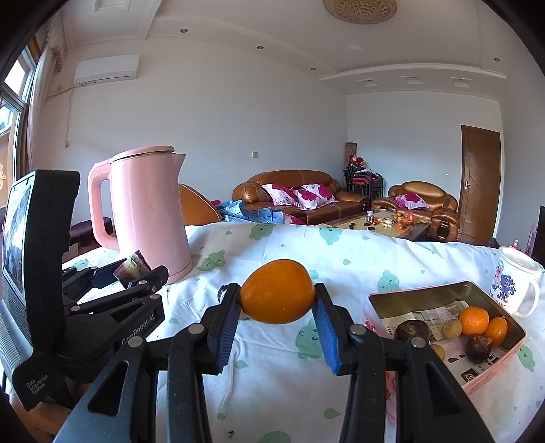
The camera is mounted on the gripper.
**Question:** relative to the orange fruit near column 277, row 294, is the pink kettle down or up in the photo
A) up B) down
**Answer:** A)

**Question:** Would a robot that picked up the pink kettle and carried it to the orange fruit near column 277, row 294 need to move it farther from the camera or closer to the camera?
A) closer B) farther
**Answer:** A)

**Question:** The orange fruit near column 277, row 294: which way does the pink kettle have to move to get there, right or left?
A) right B) left
**Answer:** A)

**Question:** Considering only width, is the orange fruit near column 277, row 294 too wide to pass between fingers opened to 8.5 cm?
A) Yes B) No
**Answer:** B)

